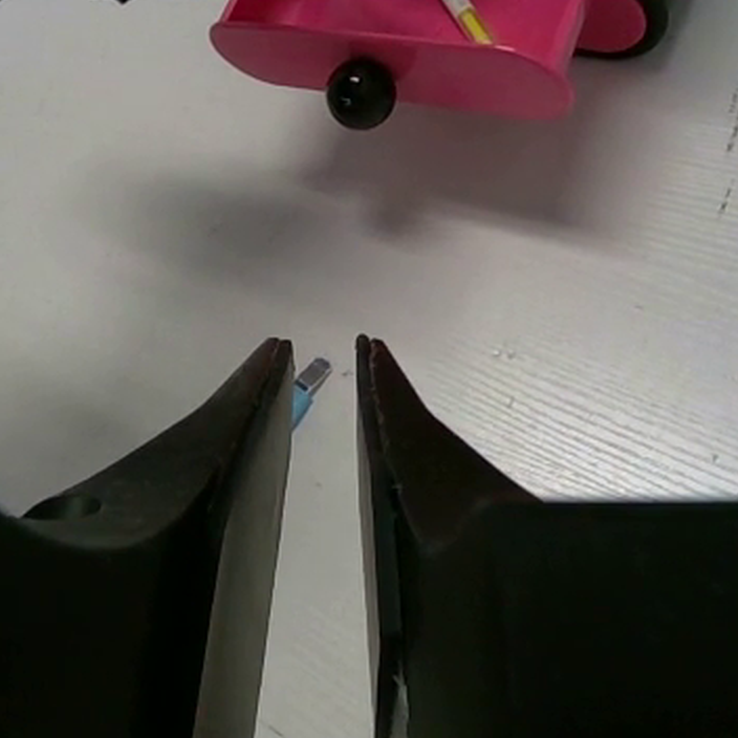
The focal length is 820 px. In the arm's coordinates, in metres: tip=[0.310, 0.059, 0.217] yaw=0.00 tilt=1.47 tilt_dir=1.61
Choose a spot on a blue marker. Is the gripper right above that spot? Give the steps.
Blue marker: at (309, 380)
Going straight down, the gripper lands at: (533, 588)
Gap right in the image ≈ -0.095 m
Gap up in the image ≈ 0.100 m
Image right, in the arm's axes = (cos(yaw), sin(yaw)) = (cos(0.00), sin(0.00)) = (1.000, 0.000)
Image up, in the arm's axes = (-sin(yaw), cos(yaw)) = (0.000, 1.000)
Move = gap right × image right + gap up × image up = -0.095 × (1.000, 0.000) + 0.100 × (0.000, 1.000) = (-0.095, 0.100) m
Goal = tip + move = (0.310, 0.059) + (-0.095, 0.100) = (0.215, 0.159) m
Length of the move = √((-0.095)² + 0.100²) = 0.138 m
Lined up (within 0.02 m)? 0.138 ≥ 0.02, so no
